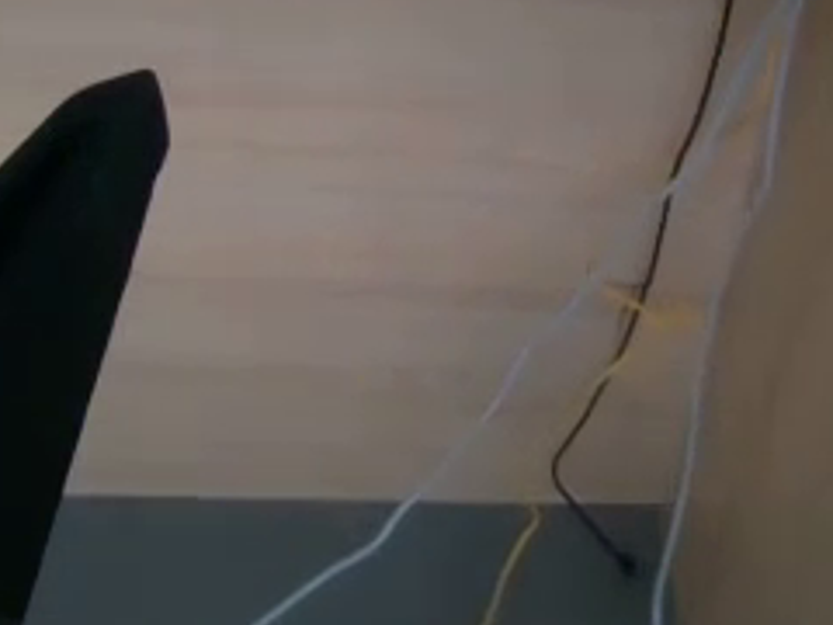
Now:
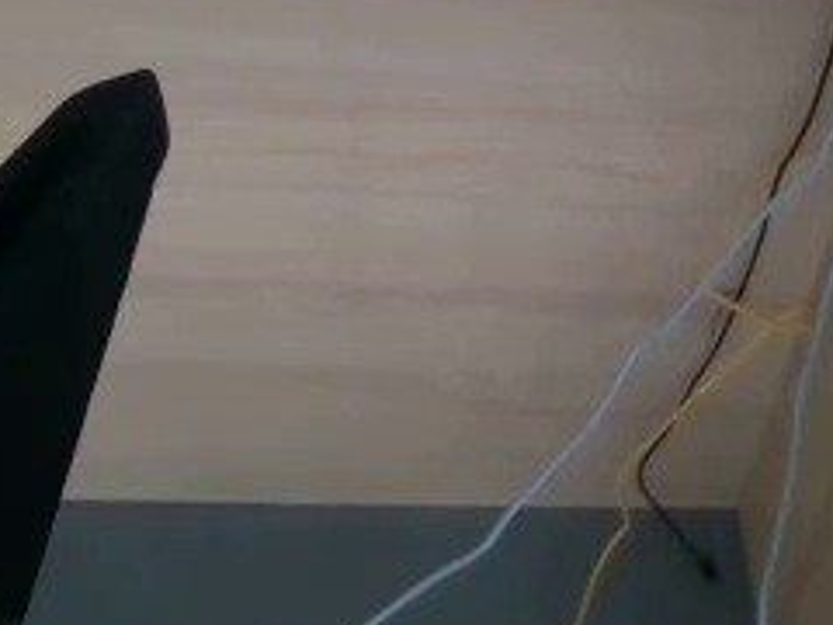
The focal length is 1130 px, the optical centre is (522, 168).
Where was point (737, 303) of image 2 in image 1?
[634, 298]
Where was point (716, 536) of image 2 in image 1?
[634, 532]
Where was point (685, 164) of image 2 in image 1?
[579, 156]
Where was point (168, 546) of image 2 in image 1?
[82, 537]
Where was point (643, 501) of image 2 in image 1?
[558, 497]
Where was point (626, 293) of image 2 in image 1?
[529, 286]
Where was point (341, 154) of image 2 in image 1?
[231, 144]
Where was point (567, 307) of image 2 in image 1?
[471, 300]
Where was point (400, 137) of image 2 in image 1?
[289, 127]
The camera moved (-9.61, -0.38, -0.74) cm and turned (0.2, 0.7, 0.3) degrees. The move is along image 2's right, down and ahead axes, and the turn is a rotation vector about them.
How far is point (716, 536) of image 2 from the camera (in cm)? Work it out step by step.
Same point in image 1: (634, 532)
Lens distortion: small
Without the rotation = (634, 532) rotated by (-0.2, -0.7, -0.3) degrees = (622, 535)
Shift in x = 622 − 716 = -94 px
Pixels from centre = 622 − 522 = 100 px
Depth = (focal length × move right − pixels from centre × move ahead) ÷ shift = (1130 × (-9.61) − 100 × (-0.74)) ÷ (-94) = (-10859.3 − (-74)) ÷ (-94) = -10785.3 ÷ (-94) = 114.7 cm
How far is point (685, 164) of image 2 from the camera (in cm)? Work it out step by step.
Same point in image 1: (579, 156)
Lens distortion: small
Without the rotation = (579, 156) rotated by (-0.2, -0.7, -0.3) degrees = (565, 160)
Shift in x = 565 − 685 = -120 px
Pixels from centre = 565 − 522 = 43 px
Depth = (focal length × move right − pixels from centre × move ahead) ÷ shift = (1130 × (-9.61) − 43 × (-0.74)) ÷ (-120) = (-10859.3 − (-31.82)) ÷ (-120) = -10827.48 ÷ (-120) = 90.2 cm
